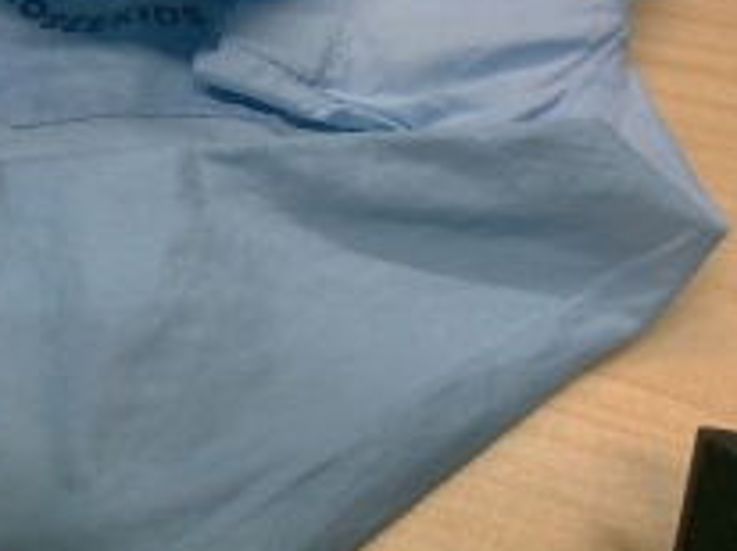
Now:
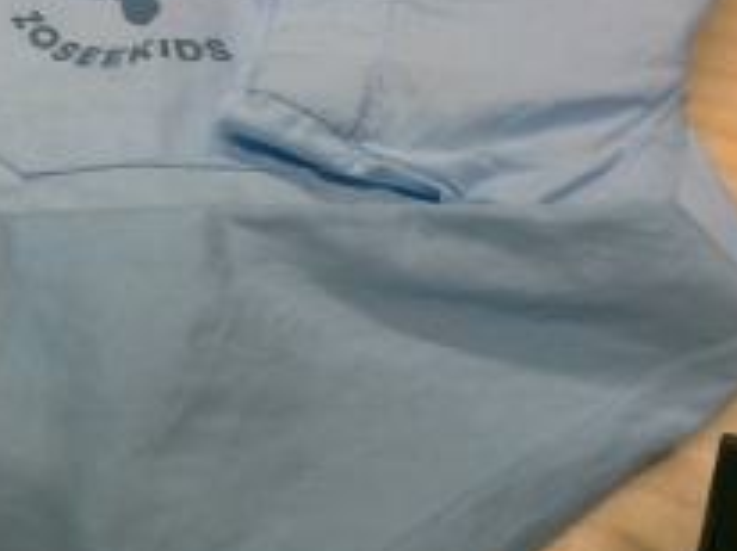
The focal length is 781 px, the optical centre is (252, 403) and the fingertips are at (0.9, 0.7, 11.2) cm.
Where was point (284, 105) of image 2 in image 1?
[251, 56]
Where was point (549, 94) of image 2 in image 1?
[497, 39]
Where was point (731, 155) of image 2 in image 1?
[650, 79]
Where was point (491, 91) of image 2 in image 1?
[444, 38]
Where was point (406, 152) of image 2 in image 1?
[366, 97]
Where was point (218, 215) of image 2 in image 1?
[192, 151]
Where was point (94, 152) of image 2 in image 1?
[79, 105]
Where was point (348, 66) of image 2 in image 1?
[312, 20]
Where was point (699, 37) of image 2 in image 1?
out of view
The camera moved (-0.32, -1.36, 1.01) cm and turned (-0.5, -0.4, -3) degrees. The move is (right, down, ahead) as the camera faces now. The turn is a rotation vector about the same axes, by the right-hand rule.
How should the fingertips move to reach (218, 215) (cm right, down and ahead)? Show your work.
In image 1: (192, 151)
Lens distortion: small
Without the rotation = (192, 151) rotated by (0.5, 0.4, 3) degrees = (211, 141)
Shift in y = 141 - 215 = -74 px
Pixels from centre = 141 - 403 = -262 px
Depth = (focal length · move down - pixels from centre · move ahead) / shift = (781 · (-1.36) - (-262) · 1.01) / (-74) = (-1062.16 - (-264.62)) / (-74) = -797.54 / (-74) = 10.8 cm
Right of the camera = (x - centre x) · depth / focal length = (218 - 252) · 10.8 / 781 = -0.5 cm
Down from the camera = (y - centre y) · depth / focal length = (215 - 403) · 10.8 / 781 = -2.6 cm
From the fingertips = (right, down, depth) - fingertips = (-0.5, -2.6, 10.8) - (0.9, 0.7, 11.2) = (-1.4, -3.3, -0.4) cm
Between the fingers? no
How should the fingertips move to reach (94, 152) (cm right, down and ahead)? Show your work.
In image 1: (79, 105)
Lens distortion: small
Without the rotation = (79, 105) rotated by (0.5, 0.4, 3) degrees = (100, 89)
Shift in y = 89 - 152 = -63 px
Pixels from centre = 89 - 403 = -314 px
Depth = (focal length · move down - pixels from centre · move ahead) / shift = (781 · (-1.36) - (-314) · 1.01) / (-63) = (-1062.16 - (-317.14)) / (-63) = -745.02 / (-63) = 11.8 cm
Right of the camera = (x - centre x) · depth / focal length = (94 - 252) · 11.8 / 781 = -2.4 cm
Down from the camera = (y - centre y) · depth / focal length = (152 - 403) · 11.8 / 781 = -3.8 cm
From the fingertips = (right, down, depth) - fingertips = (-2.4, -3.8, 11.8) - (0.9, 0.7, 11.2) = (-3.3, -4.5, 0.6) cm
Between the fingers? no
